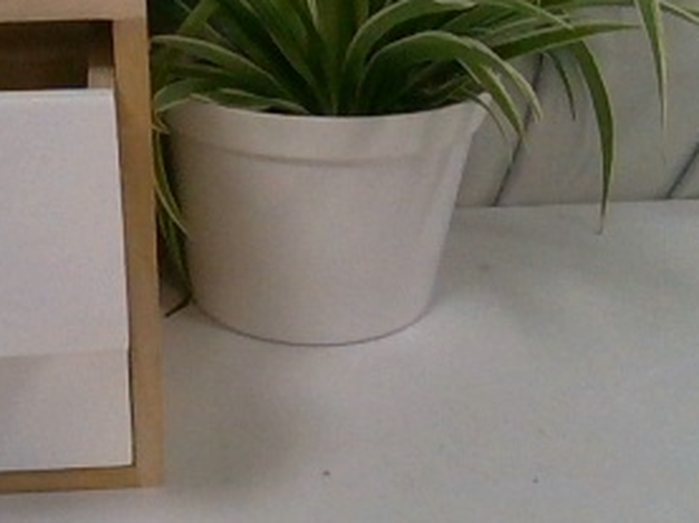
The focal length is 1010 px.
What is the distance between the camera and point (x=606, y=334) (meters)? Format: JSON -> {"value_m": 0.597}
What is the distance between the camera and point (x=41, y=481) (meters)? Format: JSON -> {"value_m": 0.426}
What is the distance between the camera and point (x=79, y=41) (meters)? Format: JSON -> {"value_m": 0.355}
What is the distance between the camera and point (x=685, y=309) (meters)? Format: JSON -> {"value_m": 0.630}
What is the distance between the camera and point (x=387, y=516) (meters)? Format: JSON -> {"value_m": 0.430}
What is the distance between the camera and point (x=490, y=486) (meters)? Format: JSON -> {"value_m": 0.457}
